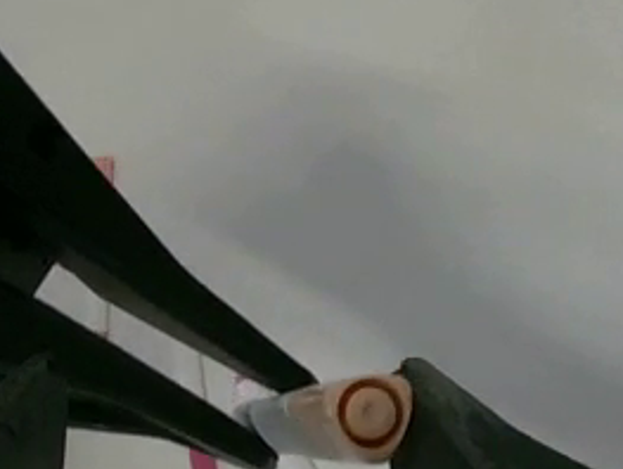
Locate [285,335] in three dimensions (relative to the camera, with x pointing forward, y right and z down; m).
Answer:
(0.467, -0.014, 0.050)

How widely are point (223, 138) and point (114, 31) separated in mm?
162

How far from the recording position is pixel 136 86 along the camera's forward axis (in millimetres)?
603

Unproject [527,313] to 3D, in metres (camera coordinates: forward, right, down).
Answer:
(0.368, 0.083, 0.031)

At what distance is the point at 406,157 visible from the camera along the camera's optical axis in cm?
42.5

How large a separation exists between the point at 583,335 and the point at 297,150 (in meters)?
0.187

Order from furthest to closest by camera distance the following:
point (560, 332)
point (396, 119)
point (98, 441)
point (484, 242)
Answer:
point (98, 441) → point (396, 119) → point (484, 242) → point (560, 332)

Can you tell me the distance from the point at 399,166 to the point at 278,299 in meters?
0.097

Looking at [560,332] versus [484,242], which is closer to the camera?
[560,332]

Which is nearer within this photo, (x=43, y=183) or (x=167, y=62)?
(x=43, y=183)

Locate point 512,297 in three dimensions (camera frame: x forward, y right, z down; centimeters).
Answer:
(37.4, 7.9, 2.5)

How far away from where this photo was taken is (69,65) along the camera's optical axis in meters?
0.676

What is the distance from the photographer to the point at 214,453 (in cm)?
19.8

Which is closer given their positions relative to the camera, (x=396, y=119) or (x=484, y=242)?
(x=484, y=242)

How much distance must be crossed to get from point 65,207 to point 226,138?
1.141ft

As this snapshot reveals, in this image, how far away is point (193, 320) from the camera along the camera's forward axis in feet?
0.629

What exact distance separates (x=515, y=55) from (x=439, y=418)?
0.299 m

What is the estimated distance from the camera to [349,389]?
128mm

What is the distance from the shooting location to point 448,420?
11.3 cm

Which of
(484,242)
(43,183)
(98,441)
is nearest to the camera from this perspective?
(43,183)

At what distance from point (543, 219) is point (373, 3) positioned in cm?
14.9

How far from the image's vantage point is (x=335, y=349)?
1.444 ft

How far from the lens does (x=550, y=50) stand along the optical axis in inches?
14.86
